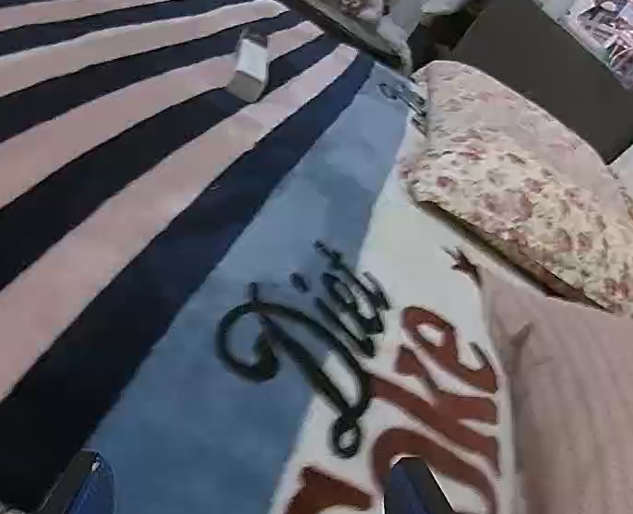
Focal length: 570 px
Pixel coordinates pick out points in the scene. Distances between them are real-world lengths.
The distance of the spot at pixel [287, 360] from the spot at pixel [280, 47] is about 52 centimetres.
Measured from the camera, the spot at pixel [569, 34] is 99 centimetres away.
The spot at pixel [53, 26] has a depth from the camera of 40 centimetres.
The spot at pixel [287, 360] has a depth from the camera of 26 centimetres.
